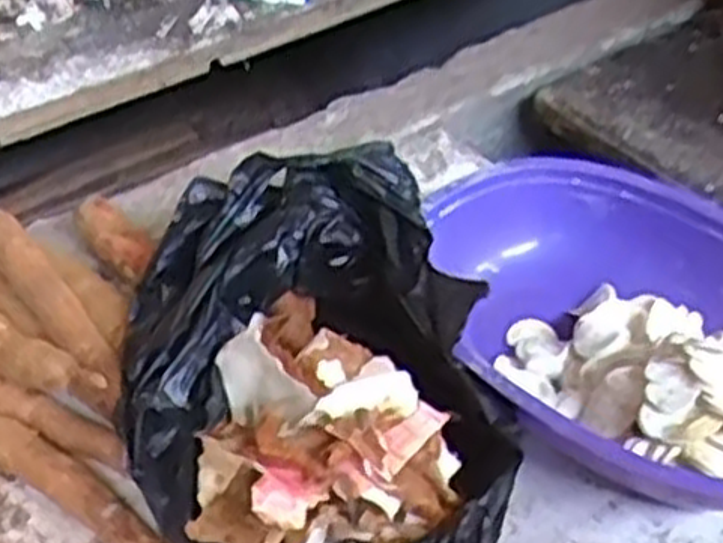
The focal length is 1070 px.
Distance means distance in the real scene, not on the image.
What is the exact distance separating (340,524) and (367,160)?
0.757ft

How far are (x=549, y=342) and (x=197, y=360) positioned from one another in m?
0.23

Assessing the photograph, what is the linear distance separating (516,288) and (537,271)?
0.060 feet

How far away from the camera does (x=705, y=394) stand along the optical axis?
0.58 meters

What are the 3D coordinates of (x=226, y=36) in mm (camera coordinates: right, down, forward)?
(-121, -208, 958)

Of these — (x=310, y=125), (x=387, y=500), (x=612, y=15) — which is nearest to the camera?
(x=387, y=500)

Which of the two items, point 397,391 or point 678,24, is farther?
point 678,24

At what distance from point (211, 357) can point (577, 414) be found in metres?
0.22

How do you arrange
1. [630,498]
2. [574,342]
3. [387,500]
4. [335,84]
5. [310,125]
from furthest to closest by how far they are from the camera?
[335,84] > [310,125] > [574,342] > [630,498] > [387,500]

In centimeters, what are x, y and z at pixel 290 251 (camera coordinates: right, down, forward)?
(-4.4, -1.2, 65.7)

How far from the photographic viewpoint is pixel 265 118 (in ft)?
5.47

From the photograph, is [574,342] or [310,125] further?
[310,125]

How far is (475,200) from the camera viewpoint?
0.76 m

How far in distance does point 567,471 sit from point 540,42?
1.608 feet

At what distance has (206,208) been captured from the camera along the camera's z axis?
66.8 cm

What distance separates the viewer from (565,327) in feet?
2.36

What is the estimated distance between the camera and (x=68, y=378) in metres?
0.64

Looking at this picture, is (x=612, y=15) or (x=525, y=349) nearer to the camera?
(x=525, y=349)

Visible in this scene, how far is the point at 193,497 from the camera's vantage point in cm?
56.6

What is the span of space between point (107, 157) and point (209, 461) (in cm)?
121.2

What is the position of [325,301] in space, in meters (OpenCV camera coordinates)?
(-0.024, 0.020, 0.721)

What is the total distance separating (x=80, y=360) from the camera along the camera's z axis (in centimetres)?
65.1

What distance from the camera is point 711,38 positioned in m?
0.97
